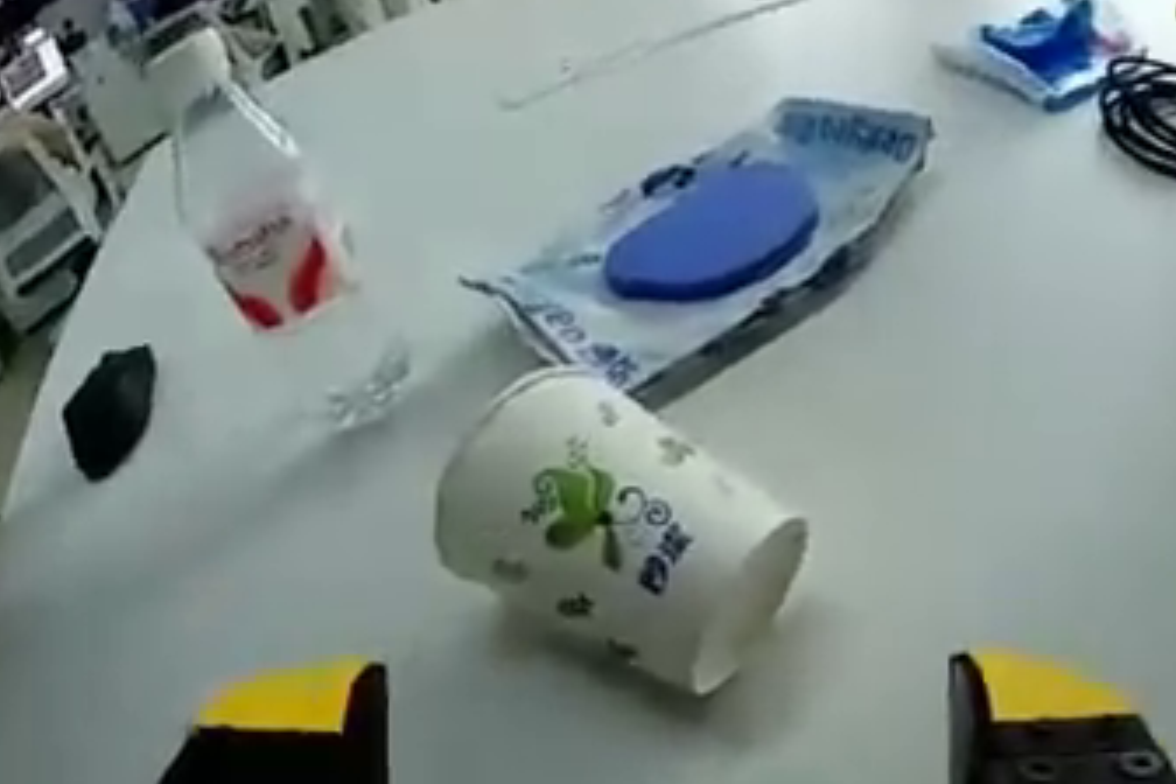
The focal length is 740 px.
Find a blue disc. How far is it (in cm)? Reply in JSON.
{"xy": [743, 222], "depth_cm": 32.8}
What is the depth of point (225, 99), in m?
0.221
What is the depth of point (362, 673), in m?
0.099
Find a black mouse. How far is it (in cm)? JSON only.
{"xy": [106, 414], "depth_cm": 32.7}
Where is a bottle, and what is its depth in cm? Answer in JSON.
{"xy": [246, 197], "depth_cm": 22.9}
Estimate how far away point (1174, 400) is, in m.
0.215
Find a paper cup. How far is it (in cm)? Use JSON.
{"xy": [589, 512], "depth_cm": 17.4}
